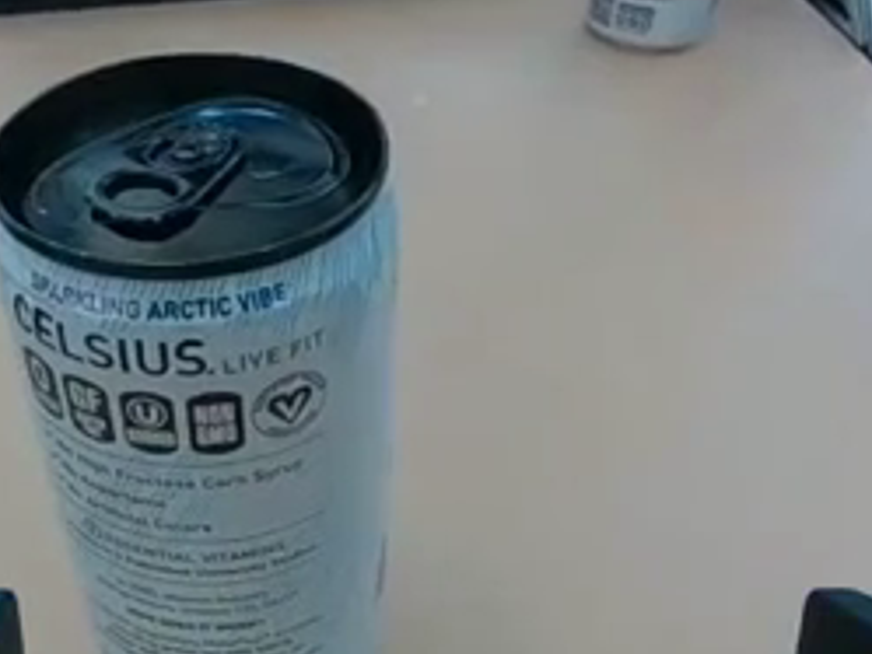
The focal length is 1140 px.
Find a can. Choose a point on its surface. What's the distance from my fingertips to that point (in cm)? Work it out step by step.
Where the fingertips would meet: at (413, 643), depth ~ 11.0 cm
Can: at (197, 470), depth ~ 15.2 cm
Forward = object depth - fingertip depth = 15.2 - 11.0 = 4.2 cm
Right of the fingertips ~ -2.5 cm
Down from the fingertips ~ -1.6 cm
Distance = sqrt(forward**2 + right**2 + down**2) = sqrt(4.2**2 + (-2.5)**2 + (-1.6)**2) = 5.1 cm
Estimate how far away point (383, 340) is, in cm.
15.8
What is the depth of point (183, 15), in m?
0.534
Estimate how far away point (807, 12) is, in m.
0.539
